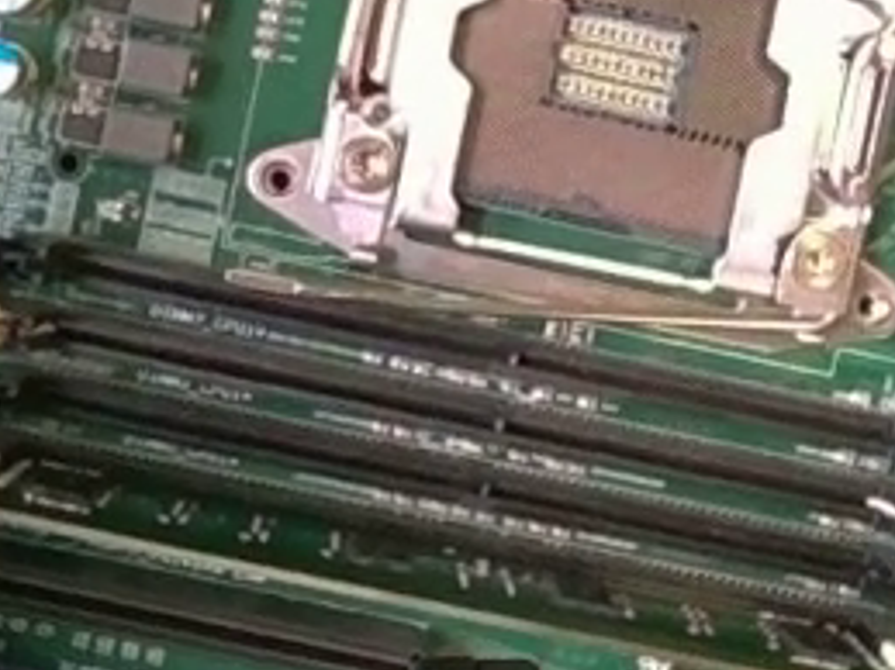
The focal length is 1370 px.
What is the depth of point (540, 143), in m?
0.209
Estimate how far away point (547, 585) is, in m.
0.194
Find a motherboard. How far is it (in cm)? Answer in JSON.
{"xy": [765, 202], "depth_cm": 20.6}
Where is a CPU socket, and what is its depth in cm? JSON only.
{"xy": [634, 29], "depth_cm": 21.0}
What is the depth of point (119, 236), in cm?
21.1
